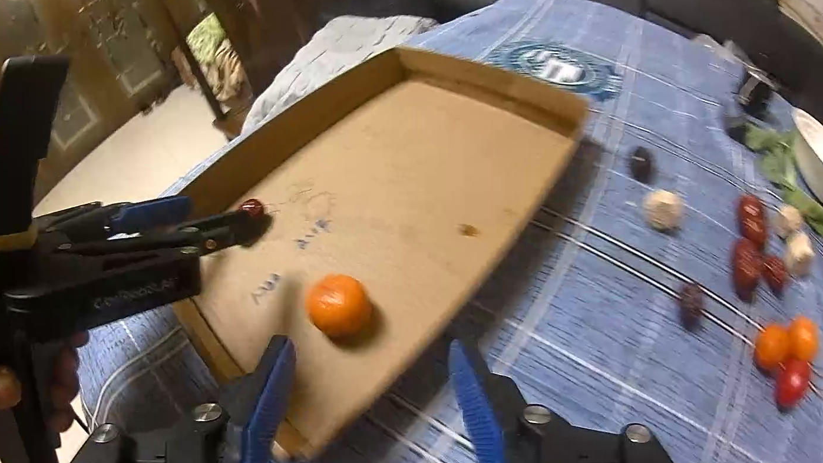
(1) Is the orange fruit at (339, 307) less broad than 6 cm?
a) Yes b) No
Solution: a) Yes
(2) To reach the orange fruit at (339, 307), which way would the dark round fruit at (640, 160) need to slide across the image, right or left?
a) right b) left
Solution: b) left
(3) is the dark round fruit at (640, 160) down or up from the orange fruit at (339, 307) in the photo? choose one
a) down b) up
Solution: b) up
